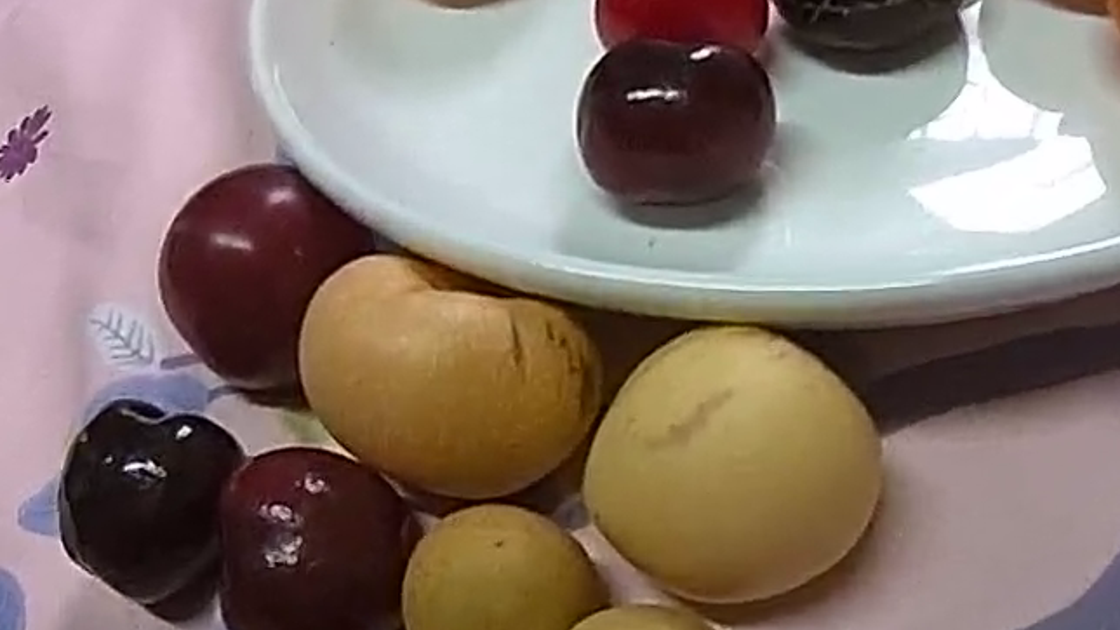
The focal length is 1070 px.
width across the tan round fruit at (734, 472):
3.6 cm
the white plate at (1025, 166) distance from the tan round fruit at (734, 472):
9.0 cm
